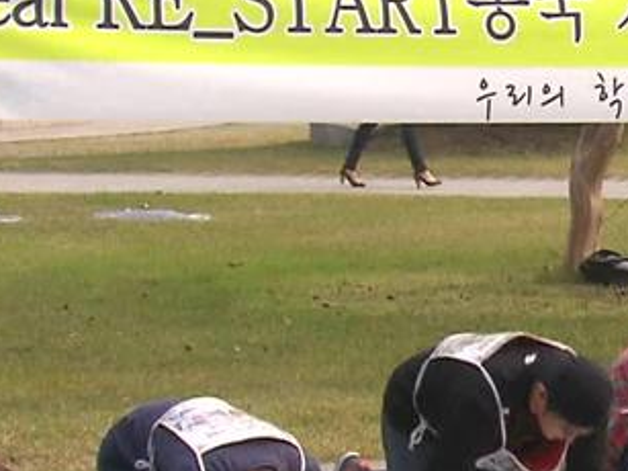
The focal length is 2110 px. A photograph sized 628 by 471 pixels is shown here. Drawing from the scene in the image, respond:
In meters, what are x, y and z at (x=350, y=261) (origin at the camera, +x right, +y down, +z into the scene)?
(0.21, 0.14, 11.89)

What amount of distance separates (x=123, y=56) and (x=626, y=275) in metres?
4.21

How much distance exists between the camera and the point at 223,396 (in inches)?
304

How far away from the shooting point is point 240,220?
14.7 meters

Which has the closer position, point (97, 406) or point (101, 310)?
point (97, 406)

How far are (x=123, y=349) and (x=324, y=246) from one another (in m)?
4.03

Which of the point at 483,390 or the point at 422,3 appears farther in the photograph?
the point at 422,3

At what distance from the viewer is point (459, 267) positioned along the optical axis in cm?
1148

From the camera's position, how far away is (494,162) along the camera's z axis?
21.7 m

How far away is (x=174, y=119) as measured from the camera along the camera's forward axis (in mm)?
6981

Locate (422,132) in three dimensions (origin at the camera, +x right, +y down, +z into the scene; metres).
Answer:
(1.26, -1.20, 24.43)

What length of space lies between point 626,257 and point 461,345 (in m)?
5.18

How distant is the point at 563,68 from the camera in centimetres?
719

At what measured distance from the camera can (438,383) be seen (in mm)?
5467

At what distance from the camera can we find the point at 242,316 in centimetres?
975

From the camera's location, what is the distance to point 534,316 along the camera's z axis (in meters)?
9.53

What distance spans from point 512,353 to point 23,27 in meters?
2.16

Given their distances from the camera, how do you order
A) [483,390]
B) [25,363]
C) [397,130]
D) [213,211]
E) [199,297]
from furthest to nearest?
[397,130]
[213,211]
[199,297]
[25,363]
[483,390]

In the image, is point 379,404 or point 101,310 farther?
point 101,310

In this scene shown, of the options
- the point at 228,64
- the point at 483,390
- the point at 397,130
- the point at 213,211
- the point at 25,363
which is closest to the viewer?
the point at 483,390

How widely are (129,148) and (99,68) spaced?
54.7 feet

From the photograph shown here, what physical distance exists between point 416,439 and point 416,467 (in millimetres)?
95

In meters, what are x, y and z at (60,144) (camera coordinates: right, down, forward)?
(-2.85, -1.03, 24.02)
